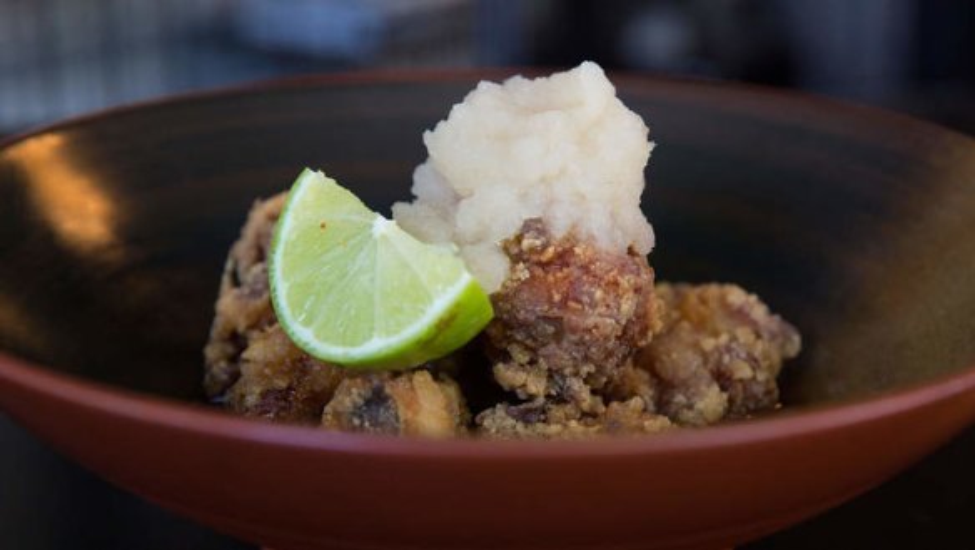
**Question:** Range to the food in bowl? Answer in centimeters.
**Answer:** Approximately 42.0 centimetres.

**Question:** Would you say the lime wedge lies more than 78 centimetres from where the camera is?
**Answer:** No.

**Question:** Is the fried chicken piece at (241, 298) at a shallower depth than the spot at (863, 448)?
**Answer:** No.

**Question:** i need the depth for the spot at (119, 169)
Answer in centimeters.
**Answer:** Approximately 51.1 centimetres.

